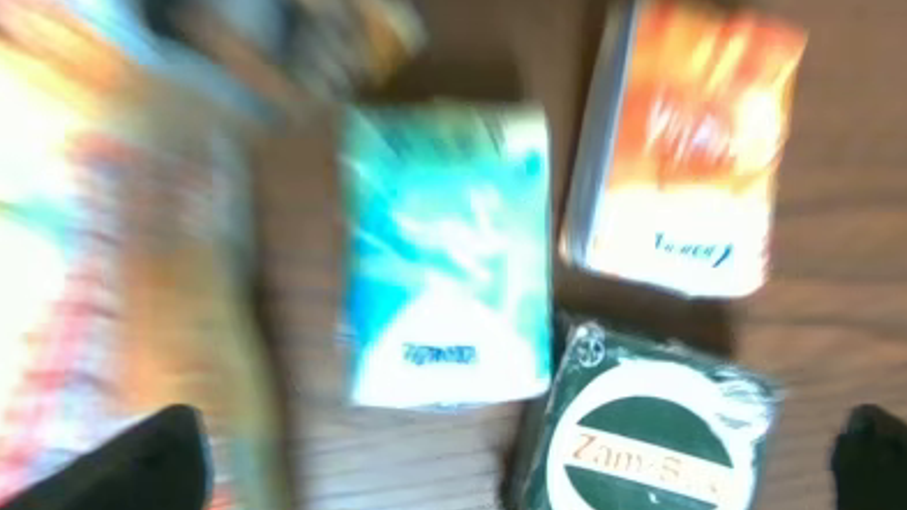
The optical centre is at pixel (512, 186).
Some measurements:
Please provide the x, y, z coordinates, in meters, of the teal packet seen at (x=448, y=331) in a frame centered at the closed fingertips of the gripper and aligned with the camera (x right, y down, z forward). [-0.015, 0.003, 0.093]
